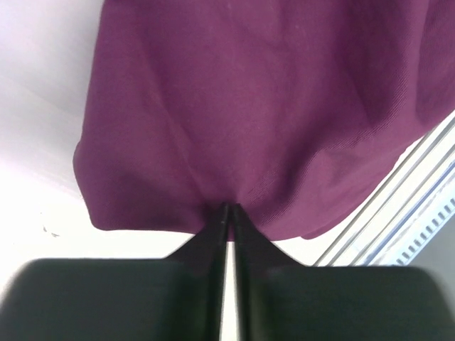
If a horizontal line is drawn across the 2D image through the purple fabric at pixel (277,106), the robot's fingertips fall below it.
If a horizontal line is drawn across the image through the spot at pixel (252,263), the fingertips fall above it.
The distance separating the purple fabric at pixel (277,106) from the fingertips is 6.1 cm.
